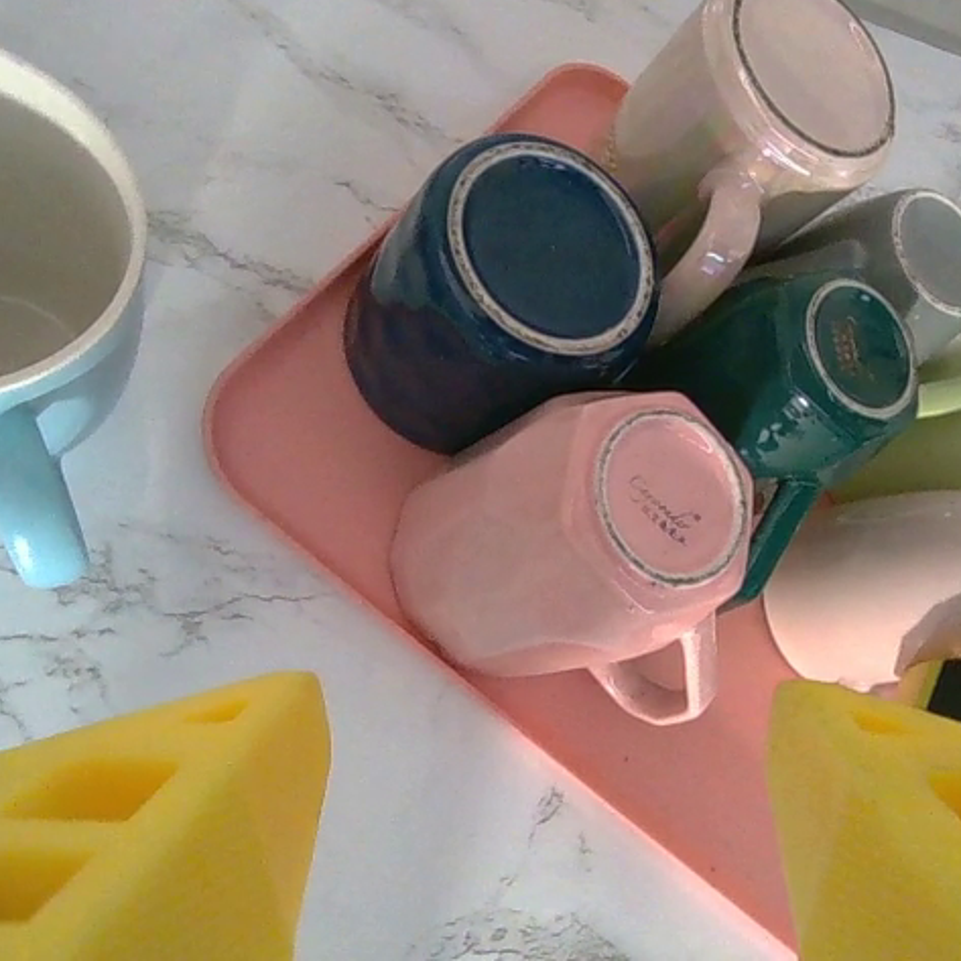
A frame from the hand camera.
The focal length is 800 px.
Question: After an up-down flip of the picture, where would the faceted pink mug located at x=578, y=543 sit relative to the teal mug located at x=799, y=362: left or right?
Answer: Left.

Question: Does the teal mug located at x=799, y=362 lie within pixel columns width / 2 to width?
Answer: Yes.

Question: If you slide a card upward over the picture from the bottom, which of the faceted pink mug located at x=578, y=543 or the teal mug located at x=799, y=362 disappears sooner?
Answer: The faceted pink mug.

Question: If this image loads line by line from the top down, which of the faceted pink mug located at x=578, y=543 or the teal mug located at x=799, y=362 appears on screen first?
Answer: The teal mug.

